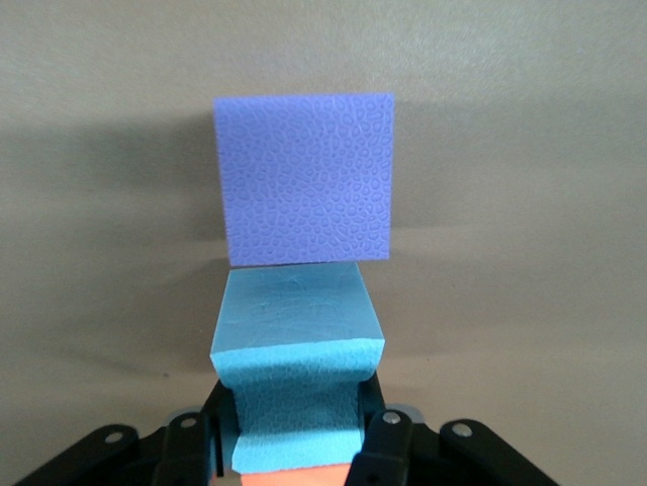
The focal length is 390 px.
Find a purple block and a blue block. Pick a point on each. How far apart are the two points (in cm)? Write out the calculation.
Purple block: pixel (306, 159), depth: about 13.8 cm
Blue block: pixel (297, 339), depth: about 12.9 cm
Gap in the image plane: about 6.1 cm
Depth gap = 13.8 - 12.9 = 0.9 cm
Total distance = sqrt(gap in the image plane^2 + depth gap^2) = sqrt(6.1^2 + 0.9^2) = 6.2 cm
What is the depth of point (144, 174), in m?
0.20
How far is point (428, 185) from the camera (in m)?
0.21
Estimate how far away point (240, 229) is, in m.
0.14
